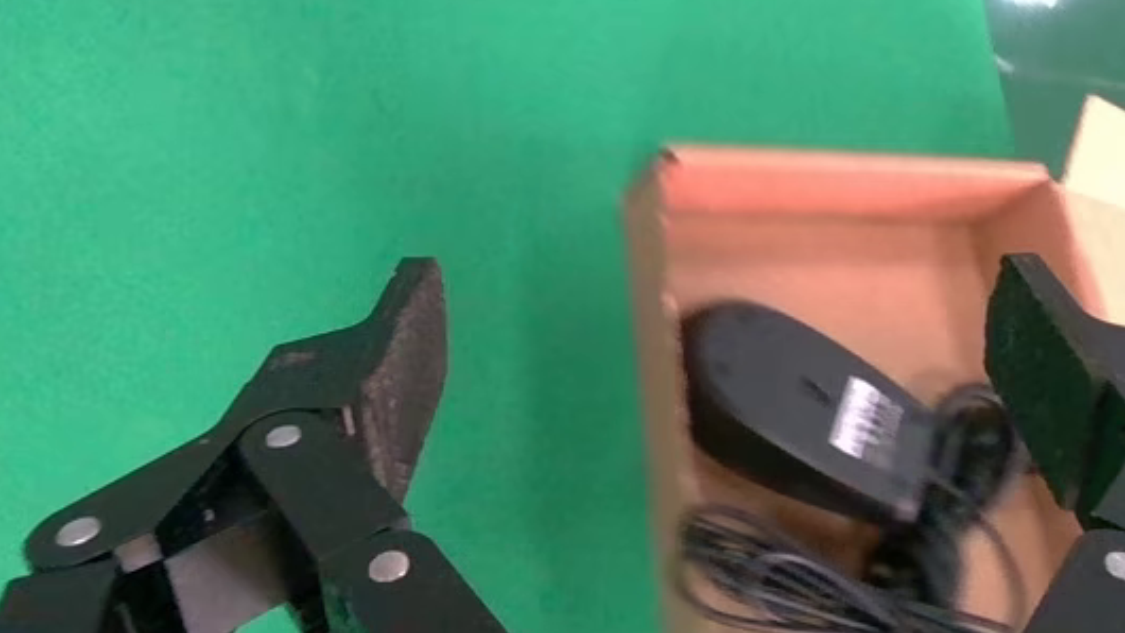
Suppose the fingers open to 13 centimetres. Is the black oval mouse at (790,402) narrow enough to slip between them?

yes

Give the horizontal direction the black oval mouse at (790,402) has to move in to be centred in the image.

left

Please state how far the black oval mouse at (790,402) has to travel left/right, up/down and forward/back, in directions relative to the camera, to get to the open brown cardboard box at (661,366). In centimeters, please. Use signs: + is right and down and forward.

(-4.5, -1.3, 0.1)

